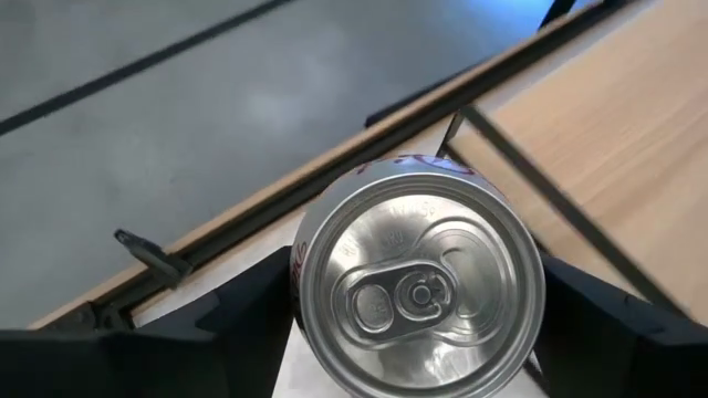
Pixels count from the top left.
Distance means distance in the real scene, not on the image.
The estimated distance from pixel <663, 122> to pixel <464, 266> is 24.5cm.
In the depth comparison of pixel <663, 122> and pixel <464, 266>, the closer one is pixel <464, 266>.
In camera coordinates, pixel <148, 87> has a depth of 135.9cm.
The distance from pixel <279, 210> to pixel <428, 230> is 28.2cm.
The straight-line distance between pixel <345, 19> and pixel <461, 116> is 151.9cm.
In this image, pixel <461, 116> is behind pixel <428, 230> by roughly 14.7cm.
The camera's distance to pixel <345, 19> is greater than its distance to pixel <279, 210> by 120.1cm.
